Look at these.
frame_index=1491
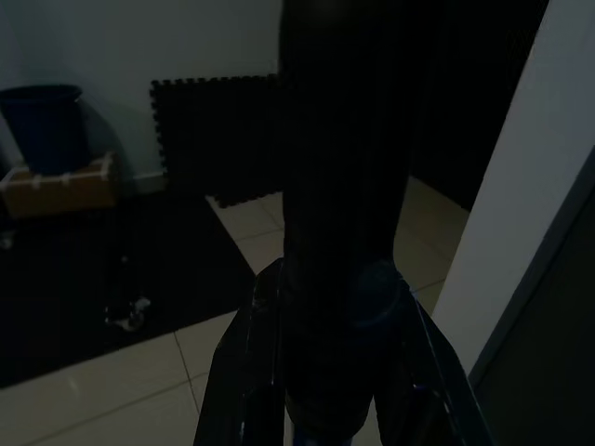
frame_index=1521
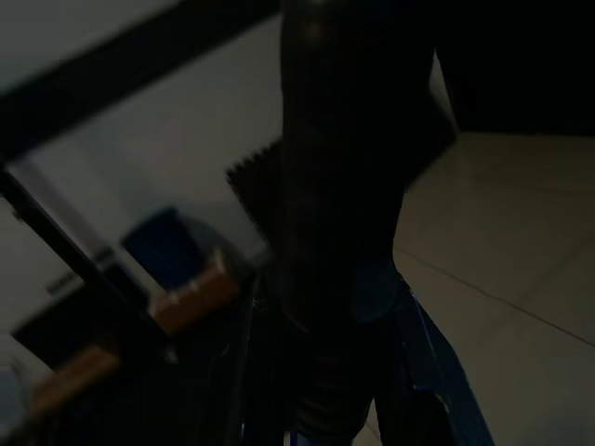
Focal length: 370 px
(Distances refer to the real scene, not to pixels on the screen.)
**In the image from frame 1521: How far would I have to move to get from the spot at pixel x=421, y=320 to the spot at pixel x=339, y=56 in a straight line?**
4.9 centimetres.

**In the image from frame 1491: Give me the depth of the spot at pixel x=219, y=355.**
6.8 centimetres.

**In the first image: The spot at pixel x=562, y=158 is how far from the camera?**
57.5 centimetres.

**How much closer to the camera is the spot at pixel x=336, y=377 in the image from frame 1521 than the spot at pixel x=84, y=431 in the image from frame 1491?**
77.8 centimetres.

